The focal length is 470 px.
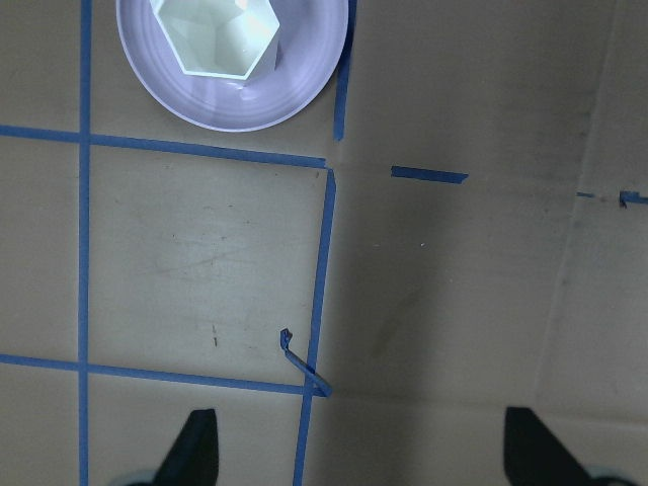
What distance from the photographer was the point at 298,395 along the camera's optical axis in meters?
0.503

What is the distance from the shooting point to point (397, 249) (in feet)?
1.540

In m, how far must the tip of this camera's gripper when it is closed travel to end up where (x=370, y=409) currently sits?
0.368

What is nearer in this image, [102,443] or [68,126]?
[68,126]

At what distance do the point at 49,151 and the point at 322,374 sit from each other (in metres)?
0.353

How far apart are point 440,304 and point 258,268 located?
190 millimetres

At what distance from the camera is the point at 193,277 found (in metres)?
0.478

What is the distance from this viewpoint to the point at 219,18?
16.60 inches

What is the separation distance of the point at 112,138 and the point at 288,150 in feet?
0.554

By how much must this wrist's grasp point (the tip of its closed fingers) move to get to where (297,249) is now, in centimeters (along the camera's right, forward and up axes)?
(-4.3, 31.0, 5.1)

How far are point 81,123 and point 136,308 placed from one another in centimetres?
19.0

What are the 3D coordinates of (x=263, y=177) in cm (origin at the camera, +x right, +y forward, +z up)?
(-6.3, 45.6, 6.3)

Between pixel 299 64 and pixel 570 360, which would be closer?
pixel 299 64

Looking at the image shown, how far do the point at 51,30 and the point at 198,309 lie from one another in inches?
11.69

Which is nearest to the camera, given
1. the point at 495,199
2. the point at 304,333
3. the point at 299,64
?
the point at 299,64

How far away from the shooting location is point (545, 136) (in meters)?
0.444

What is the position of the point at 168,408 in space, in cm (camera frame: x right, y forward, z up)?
(-17.4, 50.9, -18.1)

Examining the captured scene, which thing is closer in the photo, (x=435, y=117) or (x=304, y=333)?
(x=435, y=117)

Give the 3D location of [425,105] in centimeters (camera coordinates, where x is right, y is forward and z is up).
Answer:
(9.1, 44.0, 12.8)

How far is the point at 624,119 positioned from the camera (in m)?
0.440

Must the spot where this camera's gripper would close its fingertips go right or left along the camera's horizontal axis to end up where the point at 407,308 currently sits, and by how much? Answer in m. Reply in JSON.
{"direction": "right", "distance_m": 0.070}

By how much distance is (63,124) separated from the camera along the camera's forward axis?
0.448 metres

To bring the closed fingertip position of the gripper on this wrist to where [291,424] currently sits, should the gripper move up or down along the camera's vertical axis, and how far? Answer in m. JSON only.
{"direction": "down", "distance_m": 0.141}

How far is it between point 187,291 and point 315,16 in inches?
11.47

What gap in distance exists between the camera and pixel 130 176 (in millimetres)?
458

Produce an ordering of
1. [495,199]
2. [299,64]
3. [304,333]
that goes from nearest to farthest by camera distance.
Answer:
1. [299,64]
2. [495,199]
3. [304,333]

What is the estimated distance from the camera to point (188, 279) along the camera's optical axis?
0.479 meters
